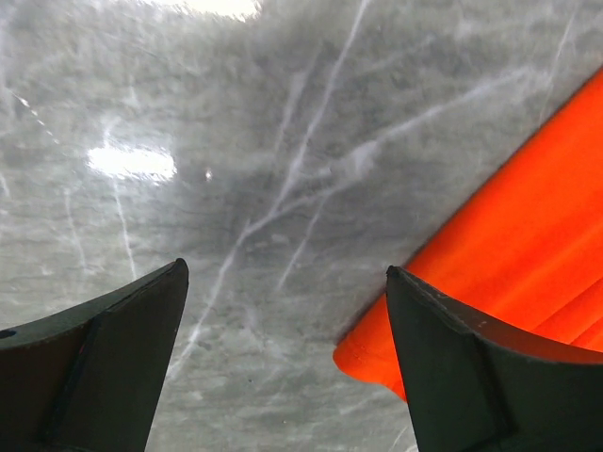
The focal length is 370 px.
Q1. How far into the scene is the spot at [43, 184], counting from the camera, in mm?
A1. Approx. 161 mm.

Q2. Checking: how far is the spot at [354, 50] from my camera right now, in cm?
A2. Approx. 15.1 cm.

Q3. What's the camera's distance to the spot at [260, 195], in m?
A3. Approx. 0.174 m.

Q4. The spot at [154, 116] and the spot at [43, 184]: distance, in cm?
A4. Approx. 6.0 cm.

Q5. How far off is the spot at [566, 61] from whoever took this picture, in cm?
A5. Approx. 16.1 cm.

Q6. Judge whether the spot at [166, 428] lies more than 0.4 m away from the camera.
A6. No.

